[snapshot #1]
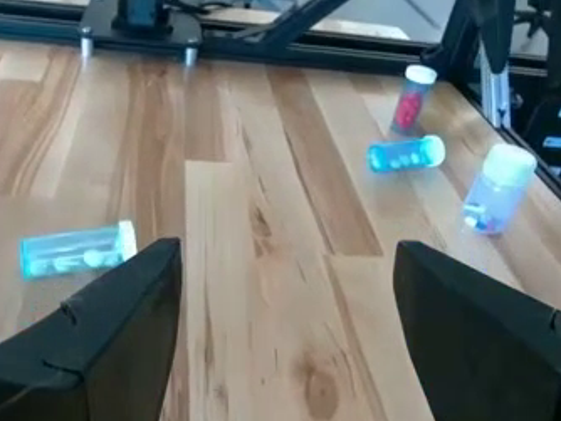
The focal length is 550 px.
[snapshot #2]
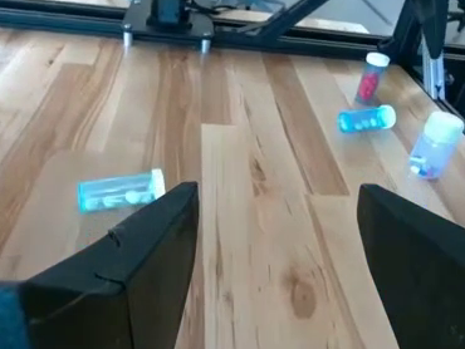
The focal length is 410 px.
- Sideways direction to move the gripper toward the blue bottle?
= right
